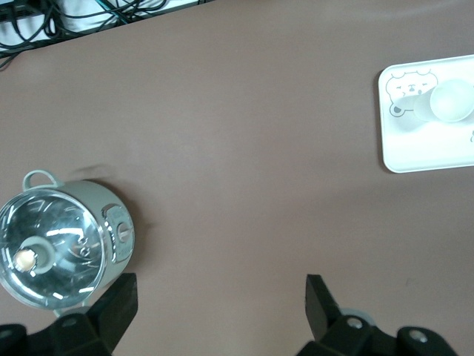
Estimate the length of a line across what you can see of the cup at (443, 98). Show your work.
Actual size ≈ 7.1 cm
Opposite edges: (443, 82), (443, 122)
Size in pixels = 122 − 82 = 40 px
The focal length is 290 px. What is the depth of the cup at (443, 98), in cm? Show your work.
Depth = focal length × actual size / size in pixels = 290 × 7.1 / 40 = 51.5 cm
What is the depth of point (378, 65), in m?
0.59
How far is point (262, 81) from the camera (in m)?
0.62
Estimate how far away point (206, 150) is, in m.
0.64
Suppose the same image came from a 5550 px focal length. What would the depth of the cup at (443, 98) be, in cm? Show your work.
Depth = focal length × actual size / size in pixels = 5550 × 7.1 / 40 = 985.1 cm
